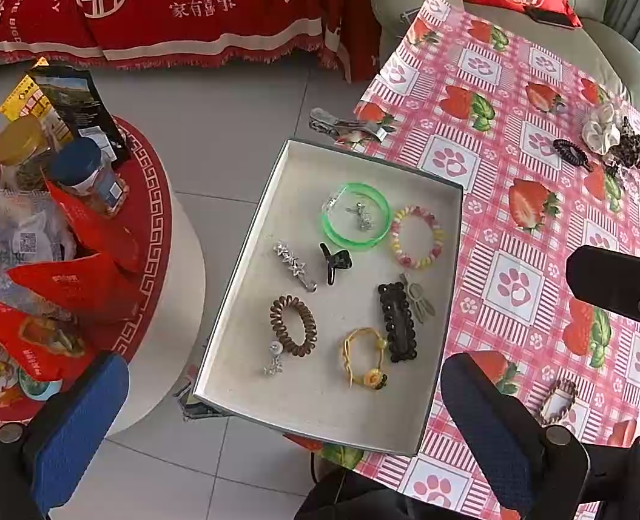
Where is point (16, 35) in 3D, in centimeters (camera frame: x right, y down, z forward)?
(-123.7, -93.4, 95.0)

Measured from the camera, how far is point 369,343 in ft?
1.176

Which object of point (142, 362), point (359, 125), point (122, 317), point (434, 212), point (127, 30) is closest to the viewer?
point (434, 212)

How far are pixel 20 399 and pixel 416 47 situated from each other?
920 millimetres

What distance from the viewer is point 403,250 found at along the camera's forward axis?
0.395 metres

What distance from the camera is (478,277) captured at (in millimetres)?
397

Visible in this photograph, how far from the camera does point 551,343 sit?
14.54 inches

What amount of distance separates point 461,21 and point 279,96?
0.716 metres

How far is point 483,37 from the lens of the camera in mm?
570

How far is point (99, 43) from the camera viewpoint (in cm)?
103.4

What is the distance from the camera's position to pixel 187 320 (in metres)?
0.743

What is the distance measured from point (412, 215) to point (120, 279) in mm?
393

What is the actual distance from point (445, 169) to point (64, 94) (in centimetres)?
62.1

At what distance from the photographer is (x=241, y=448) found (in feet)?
2.634

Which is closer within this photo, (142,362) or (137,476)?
(142,362)

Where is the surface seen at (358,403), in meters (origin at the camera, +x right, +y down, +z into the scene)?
(0.038, 0.136, 0.337)

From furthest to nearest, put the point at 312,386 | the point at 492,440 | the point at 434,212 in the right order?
the point at 434,212 > the point at 312,386 > the point at 492,440

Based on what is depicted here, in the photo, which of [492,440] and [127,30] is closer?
[492,440]

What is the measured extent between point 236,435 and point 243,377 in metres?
0.582

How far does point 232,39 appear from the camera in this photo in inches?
40.66

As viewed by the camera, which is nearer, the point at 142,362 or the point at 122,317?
the point at 122,317

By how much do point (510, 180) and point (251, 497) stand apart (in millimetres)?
847

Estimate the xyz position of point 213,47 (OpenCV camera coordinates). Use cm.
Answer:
(-34.2, -70.9, 106.4)
